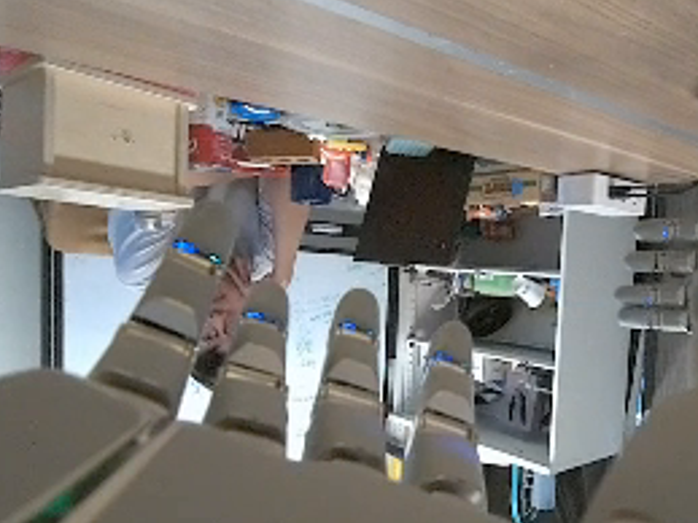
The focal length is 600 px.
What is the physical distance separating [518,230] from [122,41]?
220.7cm

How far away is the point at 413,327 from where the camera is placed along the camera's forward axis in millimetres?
2713

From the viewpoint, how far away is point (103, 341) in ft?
6.518

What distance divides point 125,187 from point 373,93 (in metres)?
0.285

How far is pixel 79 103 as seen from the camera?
64.9cm

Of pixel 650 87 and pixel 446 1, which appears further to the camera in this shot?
pixel 650 87

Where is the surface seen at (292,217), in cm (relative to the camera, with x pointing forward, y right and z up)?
(137.9, -10.9, 8.4)

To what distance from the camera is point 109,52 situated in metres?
0.539

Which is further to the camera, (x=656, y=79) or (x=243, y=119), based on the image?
(x=243, y=119)

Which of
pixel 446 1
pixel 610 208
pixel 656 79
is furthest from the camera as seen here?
pixel 610 208

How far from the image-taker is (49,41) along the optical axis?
1.736ft

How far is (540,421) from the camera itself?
7.323 ft

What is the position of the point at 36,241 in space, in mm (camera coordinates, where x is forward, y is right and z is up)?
(2179, -967, 42)

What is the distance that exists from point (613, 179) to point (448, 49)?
1.706ft

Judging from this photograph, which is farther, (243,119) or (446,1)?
(243,119)

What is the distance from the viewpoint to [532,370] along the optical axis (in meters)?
2.273

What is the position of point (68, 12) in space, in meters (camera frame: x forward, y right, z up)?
(0.461, -0.178, 0.149)

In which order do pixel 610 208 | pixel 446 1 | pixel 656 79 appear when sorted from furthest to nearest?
pixel 610 208
pixel 656 79
pixel 446 1

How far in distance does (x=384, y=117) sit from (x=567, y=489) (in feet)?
7.058

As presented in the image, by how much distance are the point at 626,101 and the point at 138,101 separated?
1.593 ft

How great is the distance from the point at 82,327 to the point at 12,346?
0.332 m

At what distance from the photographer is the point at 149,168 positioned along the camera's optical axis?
2.292ft

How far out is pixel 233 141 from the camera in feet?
3.108
